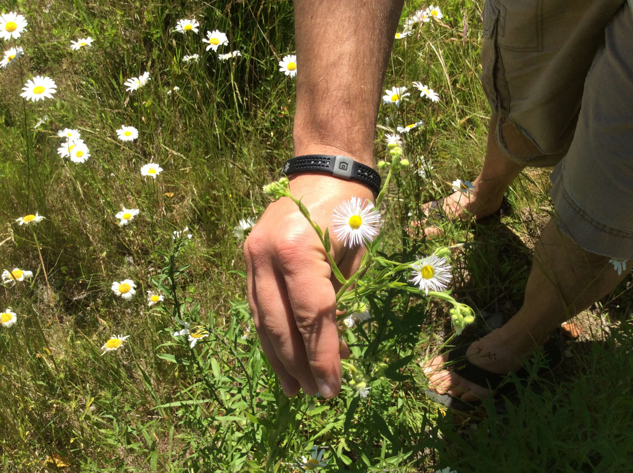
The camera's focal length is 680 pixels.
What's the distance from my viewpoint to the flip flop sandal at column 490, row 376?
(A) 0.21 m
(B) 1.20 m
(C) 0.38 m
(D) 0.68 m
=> (B)
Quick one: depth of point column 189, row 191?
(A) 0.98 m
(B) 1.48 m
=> (B)
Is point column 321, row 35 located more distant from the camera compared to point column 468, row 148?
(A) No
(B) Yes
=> (A)
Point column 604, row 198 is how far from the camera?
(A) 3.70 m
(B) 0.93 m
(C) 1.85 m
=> (B)
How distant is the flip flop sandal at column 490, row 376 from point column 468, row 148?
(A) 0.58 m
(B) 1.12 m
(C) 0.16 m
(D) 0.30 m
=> (A)
